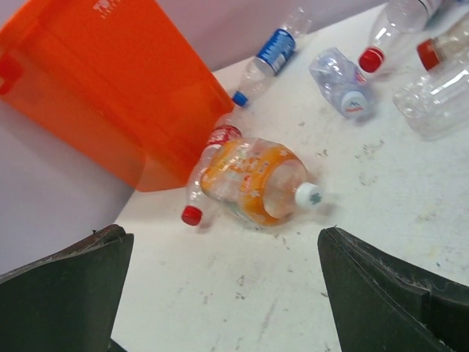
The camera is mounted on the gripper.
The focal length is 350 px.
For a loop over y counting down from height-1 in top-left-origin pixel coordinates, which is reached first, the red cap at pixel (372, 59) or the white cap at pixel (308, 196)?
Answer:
the white cap
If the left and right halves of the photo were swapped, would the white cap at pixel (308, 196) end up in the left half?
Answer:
yes
